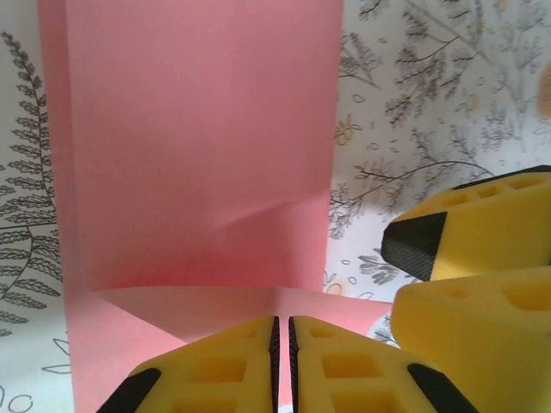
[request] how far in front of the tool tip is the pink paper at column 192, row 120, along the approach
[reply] Around 0.040 m.
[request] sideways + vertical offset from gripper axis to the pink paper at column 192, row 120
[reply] Left by 0.030 m / up by 0.050 m.
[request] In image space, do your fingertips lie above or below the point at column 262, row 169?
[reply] Below.
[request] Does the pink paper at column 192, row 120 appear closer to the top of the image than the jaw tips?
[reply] Yes.
